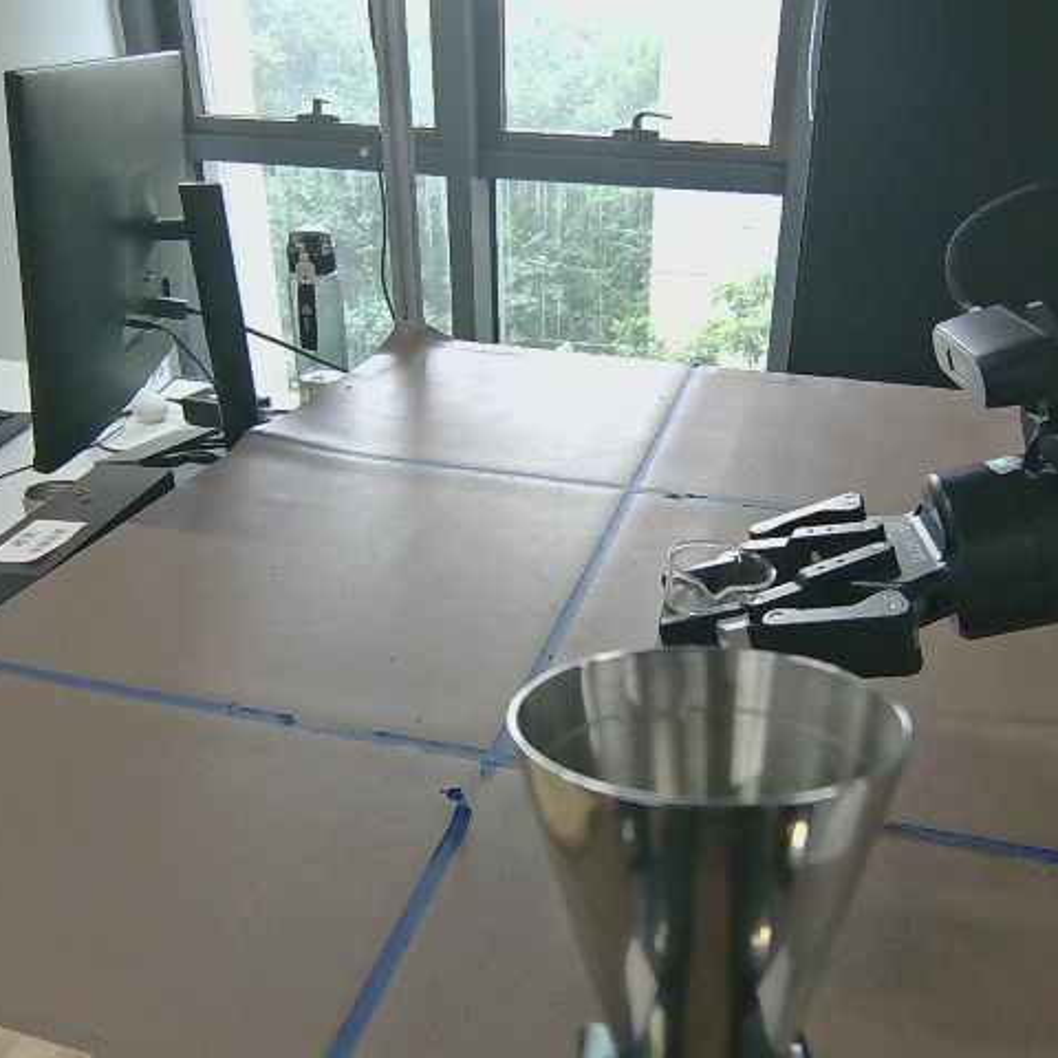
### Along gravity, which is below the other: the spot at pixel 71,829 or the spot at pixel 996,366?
The spot at pixel 71,829.

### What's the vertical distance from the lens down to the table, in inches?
Approx. 15.7 in.

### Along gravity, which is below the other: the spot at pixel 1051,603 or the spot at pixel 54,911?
The spot at pixel 54,911.

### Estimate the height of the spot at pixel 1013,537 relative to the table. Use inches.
Approx. 8.6 in.

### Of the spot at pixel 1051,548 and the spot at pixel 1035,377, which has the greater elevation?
The spot at pixel 1035,377.

